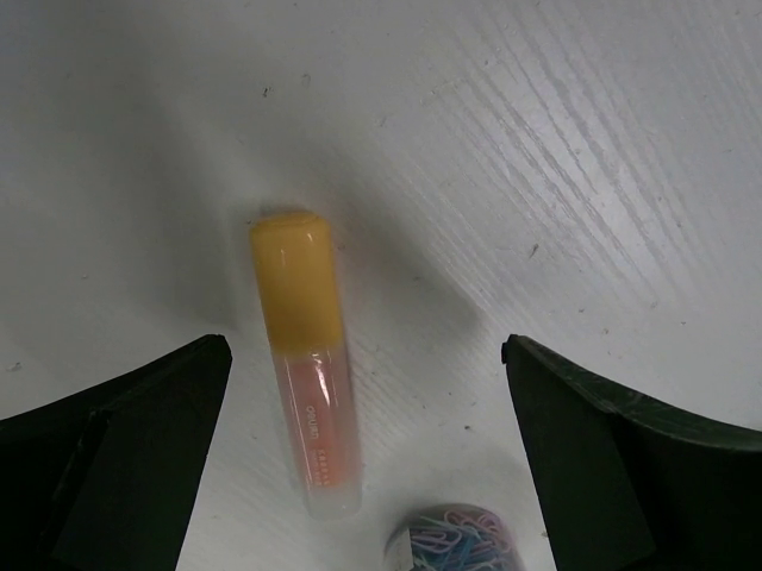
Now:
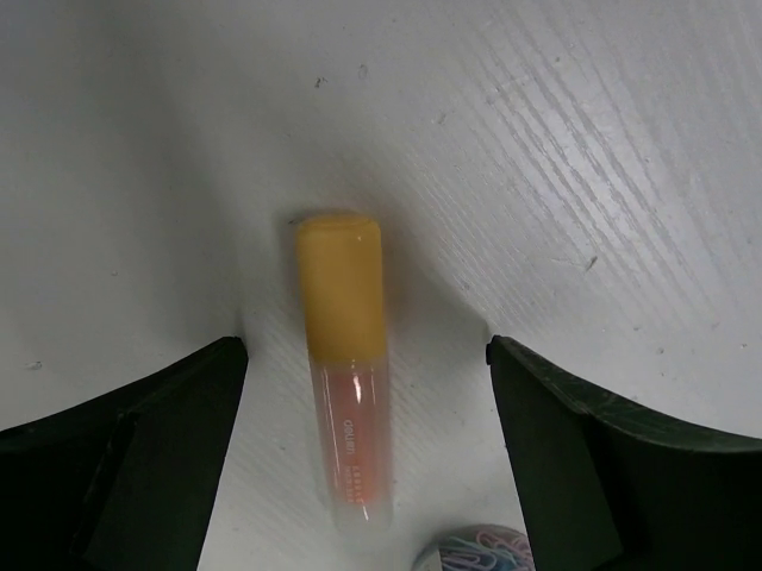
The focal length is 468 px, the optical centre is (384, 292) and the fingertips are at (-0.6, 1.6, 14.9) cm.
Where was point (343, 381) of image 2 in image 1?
[303, 370]
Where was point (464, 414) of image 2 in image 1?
[426, 398]
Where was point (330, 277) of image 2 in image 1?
[284, 272]
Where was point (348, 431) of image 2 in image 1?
[311, 416]
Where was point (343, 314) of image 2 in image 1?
[299, 307]
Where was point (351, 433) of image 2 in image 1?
[314, 419]
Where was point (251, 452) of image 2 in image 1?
[225, 443]
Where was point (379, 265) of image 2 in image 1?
[330, 260]
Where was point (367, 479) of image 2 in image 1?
[333, 463]
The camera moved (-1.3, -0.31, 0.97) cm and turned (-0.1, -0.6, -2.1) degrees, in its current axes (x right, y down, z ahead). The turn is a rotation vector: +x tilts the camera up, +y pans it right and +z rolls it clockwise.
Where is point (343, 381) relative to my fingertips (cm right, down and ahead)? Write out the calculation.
Same point in image 1: (303, 370)
Lens distortion: small
Corrected for the turn = (303, 370) rotated by (0.1, 0.6, 2.1) degrees = (305, 366)
Shift in x = 305 - 343 = -38 px
Pixels from centre = 305 - 384 = -79 px
Depth = (focal length * move right - pixels from centre * move ahead) / shift = (468 * (-1.3) - (-79) * 0.97) / (-38) = (-608.4 - (-76.63)) / (-38) = -531.77 / (-38) = 14.0 cm
Right of the camera = (x - centre x) * depth / focal length = (343 - 384) * 14.0 / 468 = -1.2 cm
Down from the camera = (y - centre y) * depth / focal length = (381 - 292) * 14.0 / 468 = 2.7 cm
From the fingertips = (right, down, depth) - fingertips = (-1.2, 2.7, 14.0) - (-0.6, 1.6, 14.9) = (-0.6, 1.1, -0.9) cm
Between the fingers? yes
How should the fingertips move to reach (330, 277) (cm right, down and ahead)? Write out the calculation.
Same point in image 1: (284, 272)
Lens distortion: small
Corrected for the turn = (284, 272) rotated by (0.1, 0.6, 2.1) degrees = (290, 268)
Shift in x = 290 - 330 = -40 px
Pixels from centre = 290 - 384 = -94 px
Depth = (focal length * move right - pixels from centre * move ahead) / shift = (468 * (-1.3) - (-94) * 0.97) / (-40) = (-608.4 - (-91.18)) / (-40) = -517.22 / (-40) = 12.9 cm
Right of the camera = (x - centre x) * depth / focal length = (330 - 384) * 12.9 / 468 = -1.5 cm
Down from the camera = (y - centre y) * depth / focal length = (277 - 292) * 12.9 / 468 = -0.4 cm
From the fingertips = (right, down, depth) - fingertips = (-1.5, -0.4, 12.9) - (-0.6, 1.6, 14.9) = (-0.9, -2.0, -2.0) cm
Between the fingers? no
